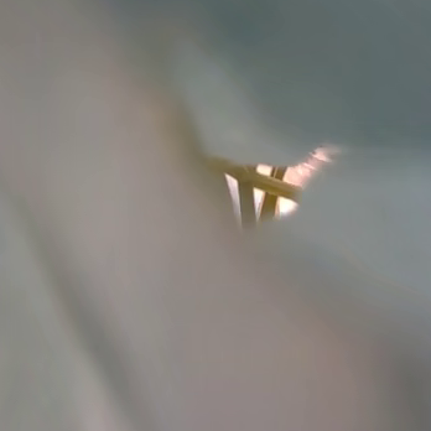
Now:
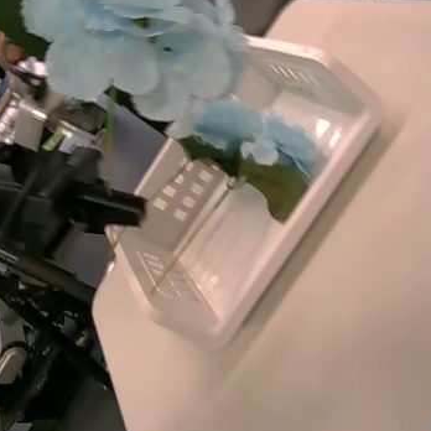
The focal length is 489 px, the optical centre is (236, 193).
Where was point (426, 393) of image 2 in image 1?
out of view
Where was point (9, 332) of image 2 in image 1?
out of view
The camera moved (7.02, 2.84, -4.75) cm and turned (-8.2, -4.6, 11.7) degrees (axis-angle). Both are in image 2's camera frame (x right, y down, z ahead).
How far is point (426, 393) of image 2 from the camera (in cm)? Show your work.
In image 1: out of view, so can't triangulate
Depth by eye ≈ 40.9 cm
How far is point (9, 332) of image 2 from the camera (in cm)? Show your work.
In image 1: out of view, so can't triangulate
Depth by eye ≈ 245.7 cm
